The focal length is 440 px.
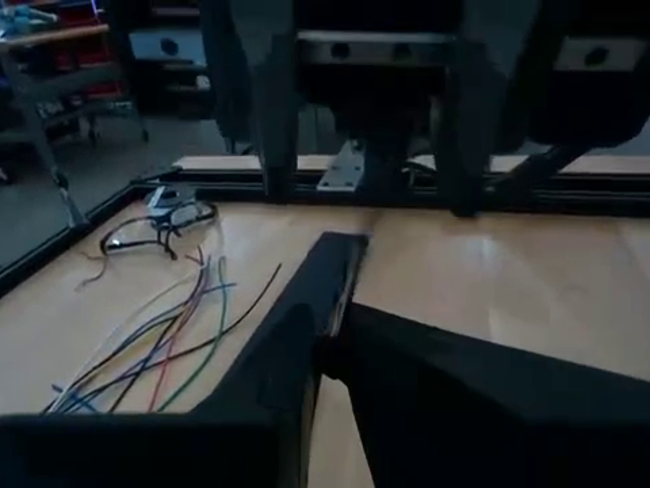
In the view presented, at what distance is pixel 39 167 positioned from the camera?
339.2 cm

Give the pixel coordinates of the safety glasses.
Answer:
(159, 232)

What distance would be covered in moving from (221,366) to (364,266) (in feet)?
0.569

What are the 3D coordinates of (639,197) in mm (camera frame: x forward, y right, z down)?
(475, 323, -48)

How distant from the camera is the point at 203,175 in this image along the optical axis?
2.087 ft

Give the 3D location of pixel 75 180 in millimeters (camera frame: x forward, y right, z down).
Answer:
(3000, -1791, -452)

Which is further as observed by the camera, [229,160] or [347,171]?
[229,160]

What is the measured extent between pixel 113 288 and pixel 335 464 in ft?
0.968

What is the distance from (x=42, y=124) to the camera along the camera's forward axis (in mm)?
3030

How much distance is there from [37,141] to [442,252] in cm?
338.5

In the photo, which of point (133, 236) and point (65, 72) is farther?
point (65, 72)

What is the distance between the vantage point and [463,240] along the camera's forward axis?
0.461 meters

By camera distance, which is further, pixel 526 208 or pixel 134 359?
pixel 526 208

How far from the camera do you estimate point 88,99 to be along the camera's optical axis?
358.3 centimetres

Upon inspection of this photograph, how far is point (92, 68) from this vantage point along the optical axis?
11.319 feet

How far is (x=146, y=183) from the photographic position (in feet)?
2.046

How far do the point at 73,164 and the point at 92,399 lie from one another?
3616mm

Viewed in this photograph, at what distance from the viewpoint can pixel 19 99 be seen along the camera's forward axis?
2.820m
